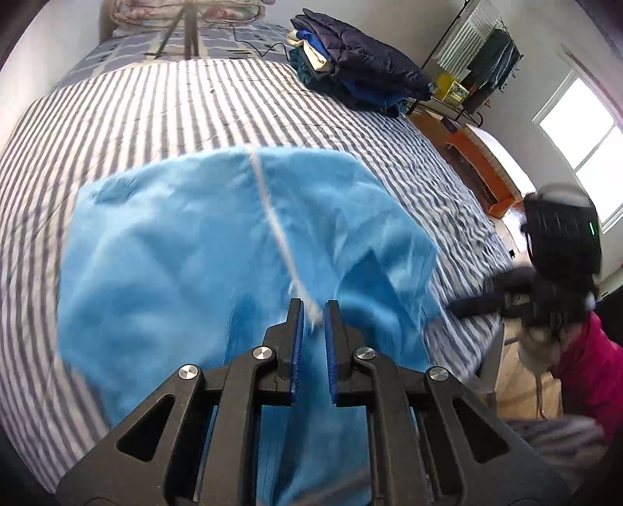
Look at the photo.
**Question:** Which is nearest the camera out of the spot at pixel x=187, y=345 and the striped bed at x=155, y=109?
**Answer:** The spot at pixel x=187, y=345 is closer to the camera.

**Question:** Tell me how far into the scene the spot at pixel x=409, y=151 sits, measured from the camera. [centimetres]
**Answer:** About 43.6 cm from the camera.

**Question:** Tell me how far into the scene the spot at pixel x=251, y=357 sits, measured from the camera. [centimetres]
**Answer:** Close to 7.5 cm.

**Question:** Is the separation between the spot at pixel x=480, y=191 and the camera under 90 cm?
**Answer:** No

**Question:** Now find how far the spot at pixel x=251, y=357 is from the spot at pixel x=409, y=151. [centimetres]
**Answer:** About 48.4 cm.

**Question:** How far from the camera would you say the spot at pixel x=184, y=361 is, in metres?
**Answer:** That's 0.106 m.

